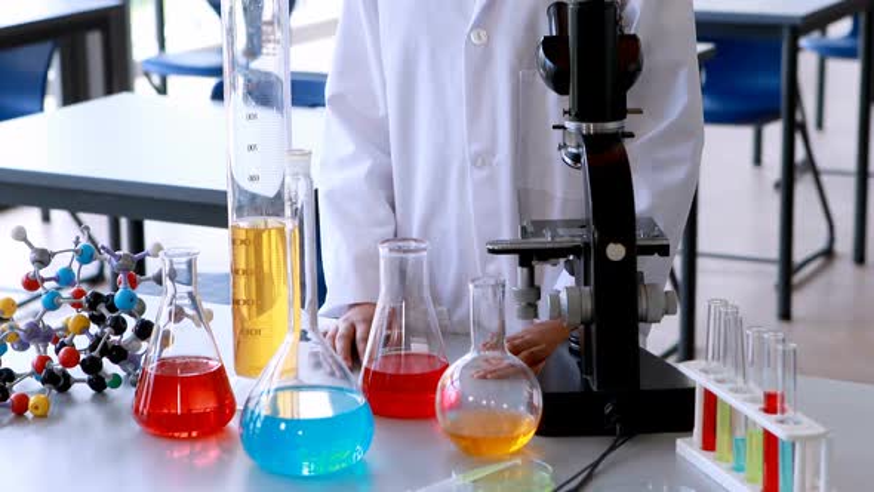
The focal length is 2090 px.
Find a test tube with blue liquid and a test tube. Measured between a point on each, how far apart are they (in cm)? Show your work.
Test tube with blue liquid: at (739, 390), depth ≈ 162.6 cm
Test tube: at (728, 378), depth ≈ 165.3 cm
Offset in the image plane ≈ 0.9 cm
Depth offset = 165.3 - 162.6 = 2.7 cm
Straight-line distance = √(offset in the image plane² + depth offset²) = √(0.9² + 2.7²) = 2.8 cm
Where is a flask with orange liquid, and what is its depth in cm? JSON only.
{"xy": [489, 384], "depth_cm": 168.3}
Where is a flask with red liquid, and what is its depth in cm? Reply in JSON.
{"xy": [182, 360], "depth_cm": 173.5}
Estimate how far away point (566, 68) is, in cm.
172.3
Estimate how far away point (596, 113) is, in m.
1.727
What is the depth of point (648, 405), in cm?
175.2
